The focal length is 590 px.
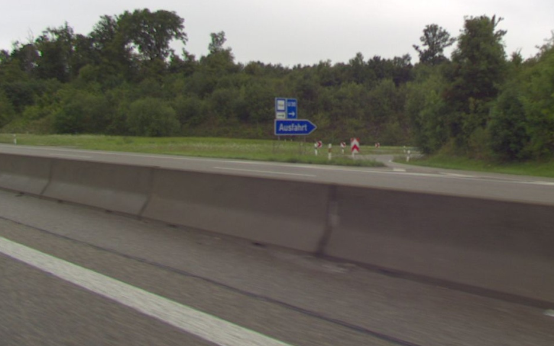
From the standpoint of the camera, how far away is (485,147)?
37.3 meters

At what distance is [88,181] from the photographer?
11.3m

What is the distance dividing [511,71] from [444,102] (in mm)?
10424

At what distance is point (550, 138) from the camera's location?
31925 millimetres

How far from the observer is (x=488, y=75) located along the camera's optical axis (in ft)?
139

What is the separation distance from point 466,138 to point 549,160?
11.2m

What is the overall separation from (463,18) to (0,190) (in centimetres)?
3766

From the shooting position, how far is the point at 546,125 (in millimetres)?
32375

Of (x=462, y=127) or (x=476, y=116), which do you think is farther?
(x=462, y=127)

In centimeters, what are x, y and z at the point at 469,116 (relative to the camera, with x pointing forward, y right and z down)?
(4167, 1414, -399)

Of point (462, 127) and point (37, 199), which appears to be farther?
point (462, 127)

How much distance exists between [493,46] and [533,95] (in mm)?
9944

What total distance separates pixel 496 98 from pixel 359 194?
32490mm

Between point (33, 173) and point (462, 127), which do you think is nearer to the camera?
point (33, 173)

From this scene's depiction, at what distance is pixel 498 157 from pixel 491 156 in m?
0.62

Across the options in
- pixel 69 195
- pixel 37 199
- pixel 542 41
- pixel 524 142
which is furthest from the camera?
pixel 542 41

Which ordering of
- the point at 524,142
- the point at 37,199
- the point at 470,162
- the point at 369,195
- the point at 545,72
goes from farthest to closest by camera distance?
the point at 470,162
the point at 545,72
the point at 524,142
the point at 369,195
the point at 37,199

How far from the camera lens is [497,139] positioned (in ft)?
113

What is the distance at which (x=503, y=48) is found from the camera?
1631 inches

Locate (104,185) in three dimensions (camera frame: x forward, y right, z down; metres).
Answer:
(10.82, -2.93, 0.18)

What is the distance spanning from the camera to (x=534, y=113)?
3235 centimetres

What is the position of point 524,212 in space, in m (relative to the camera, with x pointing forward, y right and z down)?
(10.64, 4.64, 0.73)

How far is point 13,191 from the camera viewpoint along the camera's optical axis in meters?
13.6
